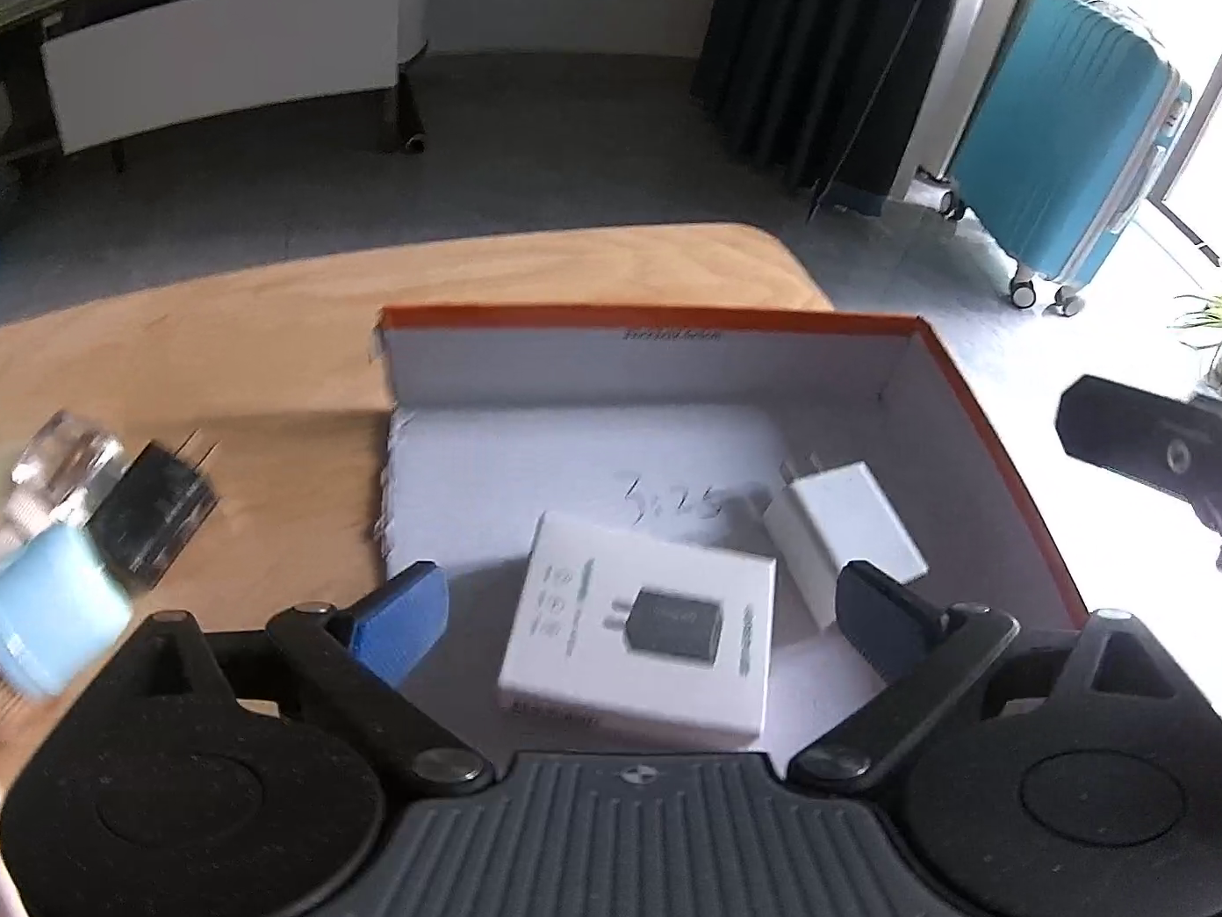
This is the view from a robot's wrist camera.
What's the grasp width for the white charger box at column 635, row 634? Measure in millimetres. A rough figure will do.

73 mm.

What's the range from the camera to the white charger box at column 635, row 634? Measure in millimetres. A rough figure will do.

177 mm.

